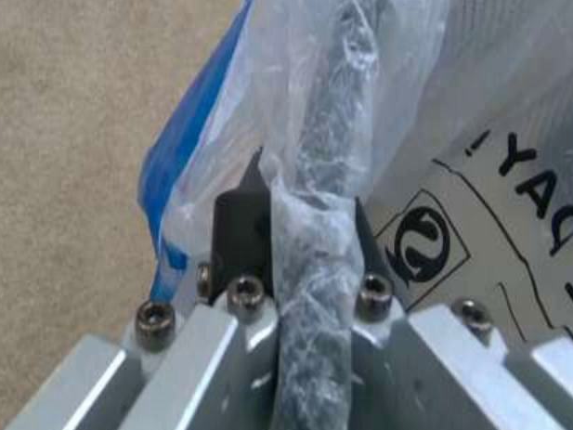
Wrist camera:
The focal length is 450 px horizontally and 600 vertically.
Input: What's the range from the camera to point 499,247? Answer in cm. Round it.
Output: It's about 25 cm away.
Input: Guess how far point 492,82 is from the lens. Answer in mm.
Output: About 224 mm from the camera.
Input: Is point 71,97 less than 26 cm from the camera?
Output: no
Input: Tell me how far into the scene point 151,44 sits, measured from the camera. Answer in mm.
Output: Roughly 520 mm.
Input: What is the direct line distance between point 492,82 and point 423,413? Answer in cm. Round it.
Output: Around 17 cm.
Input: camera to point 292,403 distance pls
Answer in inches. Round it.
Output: 4 in, roughly.
